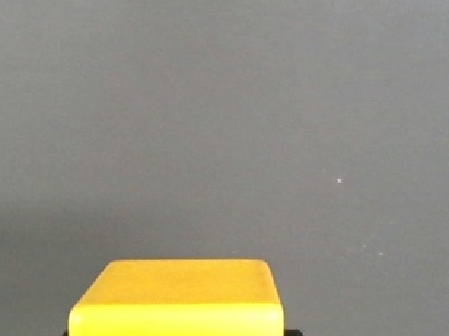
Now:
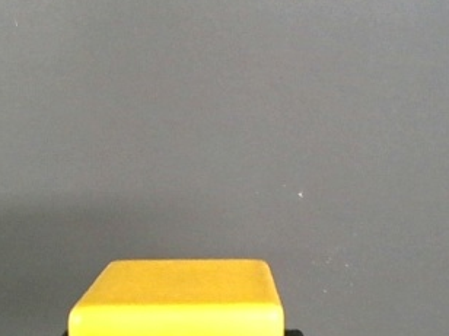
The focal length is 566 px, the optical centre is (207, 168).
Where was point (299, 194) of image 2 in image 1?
[339, 179]
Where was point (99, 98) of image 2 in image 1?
[147, 75]
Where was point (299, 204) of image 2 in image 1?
[338, 190]
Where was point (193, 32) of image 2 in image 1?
[243, 14]
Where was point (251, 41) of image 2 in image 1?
[300, 26]
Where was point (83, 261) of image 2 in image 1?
[121, 235]
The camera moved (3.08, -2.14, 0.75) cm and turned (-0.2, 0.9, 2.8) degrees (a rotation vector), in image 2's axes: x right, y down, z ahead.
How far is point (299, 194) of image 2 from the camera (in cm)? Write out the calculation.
In image 1: (339, 179)
Lens distortion: small
Without the rotation = (339, 179) rotated by (0.2, -0.9, -2.8) degrees = (330, 171)
Shift in x = 330 - 299 = 31 px
Pixels from centre = 330 - 207 = 123 px
Depth = (focal length * move right - pixels from centre * move ahead) / shift = (566 * 3.08 - 123 * 0.75) / 31 = (1743.28 - 92.25) / 31 = 1651.03 / 31 = 53.3 cm
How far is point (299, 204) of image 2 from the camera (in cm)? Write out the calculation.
In image 1: (338, 190)
Lens distortion: small
Without the rotation = (338, 190) rotated by (0.2, -0.9, -2.8) degrees = (330, 182)
Shift in x = 330 - 299 = 31 px
Pixels from centre = 330 - 207 = 123 px
Depth = (focal length * move right - pixels from centre * move ahead) / shift = (566 * 3.08 - 123 * 0.75) / 31 = (1743.28 - 92.25) / 31 = 1651.03 / 31 = 53.3 cm
